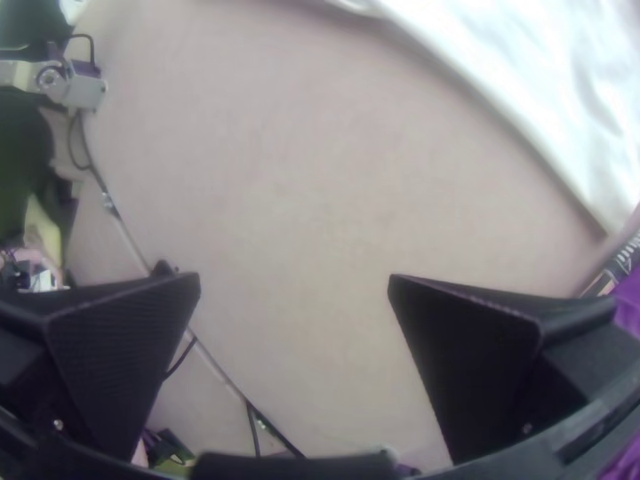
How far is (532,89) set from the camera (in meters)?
0.16

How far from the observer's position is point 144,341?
2.74 inches

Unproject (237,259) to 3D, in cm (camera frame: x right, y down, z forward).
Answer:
(-7.7, 1.9, 28.3)

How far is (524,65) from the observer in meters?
0.15

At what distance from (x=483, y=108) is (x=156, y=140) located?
331 mm

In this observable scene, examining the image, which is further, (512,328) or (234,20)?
(234,20)

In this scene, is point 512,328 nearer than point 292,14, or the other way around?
point 512,328

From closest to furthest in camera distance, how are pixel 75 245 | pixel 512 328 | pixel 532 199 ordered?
pixel 512 328 < pixel 532 199 < pixel 75 245

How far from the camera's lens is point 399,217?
21.8 cm

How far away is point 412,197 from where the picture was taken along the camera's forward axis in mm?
212

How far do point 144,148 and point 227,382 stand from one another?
0.30m

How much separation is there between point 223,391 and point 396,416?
0.21 m

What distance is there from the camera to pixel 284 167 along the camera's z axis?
0.25 m

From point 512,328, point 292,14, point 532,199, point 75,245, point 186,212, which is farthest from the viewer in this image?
point 75,245

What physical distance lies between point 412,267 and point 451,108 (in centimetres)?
11.9

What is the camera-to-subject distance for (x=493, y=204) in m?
0.19

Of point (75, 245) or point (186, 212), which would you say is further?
point (75, 245)

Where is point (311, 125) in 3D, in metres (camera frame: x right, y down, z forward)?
(-0.006, -0.090, 0.230)

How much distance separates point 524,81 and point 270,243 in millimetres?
243

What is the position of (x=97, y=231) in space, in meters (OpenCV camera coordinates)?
(-0.355, -0.003, 0.396)

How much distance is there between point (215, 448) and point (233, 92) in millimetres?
503

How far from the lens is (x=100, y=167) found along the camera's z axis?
365mm

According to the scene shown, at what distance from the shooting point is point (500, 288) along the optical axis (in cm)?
19.7
